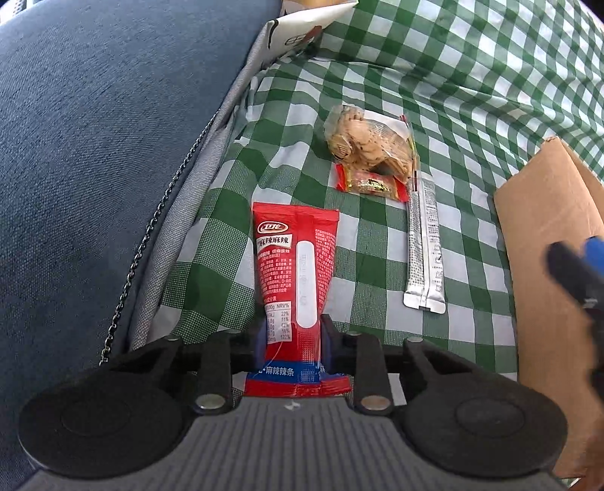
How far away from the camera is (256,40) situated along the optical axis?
8.55 inches

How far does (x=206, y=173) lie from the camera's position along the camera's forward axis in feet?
0.640

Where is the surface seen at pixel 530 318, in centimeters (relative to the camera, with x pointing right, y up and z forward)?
(23.4, -6.7, 19.8)

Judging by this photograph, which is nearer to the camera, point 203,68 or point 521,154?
point 203,68

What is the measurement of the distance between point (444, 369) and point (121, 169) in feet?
0.477

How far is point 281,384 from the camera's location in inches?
4.94

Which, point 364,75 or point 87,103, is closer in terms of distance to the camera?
point 87,103

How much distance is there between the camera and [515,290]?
0.763 feet

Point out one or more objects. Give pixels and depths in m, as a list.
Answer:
- red snack packet (296, 264): 0.161 m
- green checked cloth (433, 76): 0.354 m
- silver sachet (426, 249): 0.221 m
- small red candy (371, 184): 0.238 m

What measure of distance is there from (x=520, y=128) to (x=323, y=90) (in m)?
0.422

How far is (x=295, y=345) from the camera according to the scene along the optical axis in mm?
135

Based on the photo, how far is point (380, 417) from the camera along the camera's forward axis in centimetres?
5.4

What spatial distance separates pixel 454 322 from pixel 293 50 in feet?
1.336

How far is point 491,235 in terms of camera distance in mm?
267

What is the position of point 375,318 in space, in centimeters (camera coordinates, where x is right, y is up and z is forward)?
(5.8, -4.7, 19.0)

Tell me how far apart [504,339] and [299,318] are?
0.703 ft

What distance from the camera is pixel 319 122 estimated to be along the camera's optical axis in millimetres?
270

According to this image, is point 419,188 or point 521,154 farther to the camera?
point 521,154
